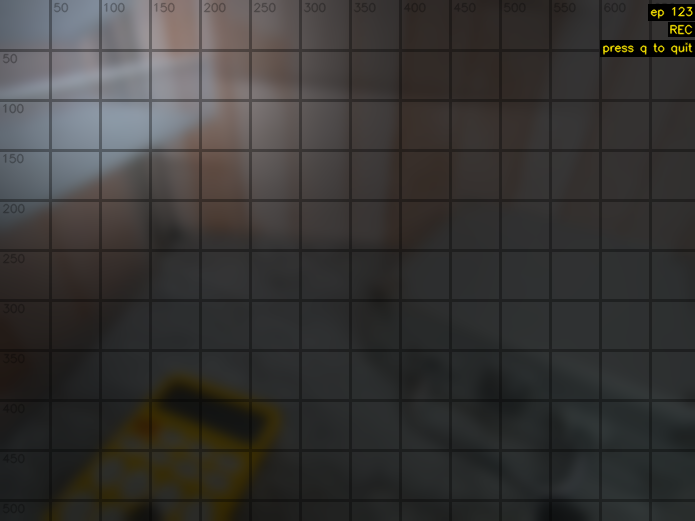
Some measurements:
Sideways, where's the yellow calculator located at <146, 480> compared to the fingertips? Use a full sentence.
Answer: The left/right gap between the gripper fingers and the yellow calculator located at <146, 480> measures 0.111 meters to the left.
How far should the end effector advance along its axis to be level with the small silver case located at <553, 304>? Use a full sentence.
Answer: The fingertips would draw level with the small silver case located at <553, 304> after a forward move of 0.170 meters.
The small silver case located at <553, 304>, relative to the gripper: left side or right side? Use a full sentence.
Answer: Relative to my fingers, the small silver case located at <553, 304> is on my right.
